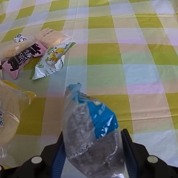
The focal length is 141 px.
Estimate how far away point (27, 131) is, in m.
0.163
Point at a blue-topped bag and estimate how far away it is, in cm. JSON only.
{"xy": [93, 138], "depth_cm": 8.3}
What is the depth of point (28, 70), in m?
0.216
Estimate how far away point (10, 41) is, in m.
0.273
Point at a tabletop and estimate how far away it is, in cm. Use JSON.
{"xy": [141, 23], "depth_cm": 26.8}
